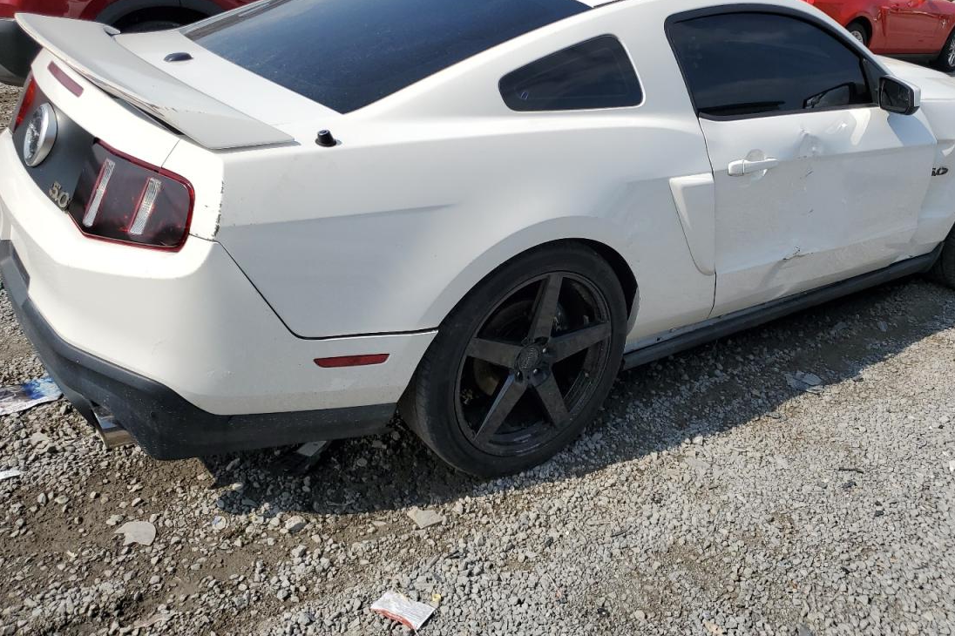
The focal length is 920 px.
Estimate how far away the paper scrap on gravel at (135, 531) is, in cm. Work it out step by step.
Endpoints: (115, 533), (156, 534)
True span ≈ 11.6 cm
Apparent span = √((156 − 115)² + (534 − 533)²) = 41 px
Depth = focal length × true span ÷ apparent span = 920 × 11.6 ÷ 41 = 260.3 cm
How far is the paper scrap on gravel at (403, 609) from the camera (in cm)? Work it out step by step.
Endpoints: (379, 598), (427, 620)
True span ≈ 14.2 cm
Apparent span = √((427 − 379)² + (620 − 598)²) = 53 px
Depth = focal length × true span ÷ apparent span = 920 × 14.2 ÷ 53 = 246.5 cm
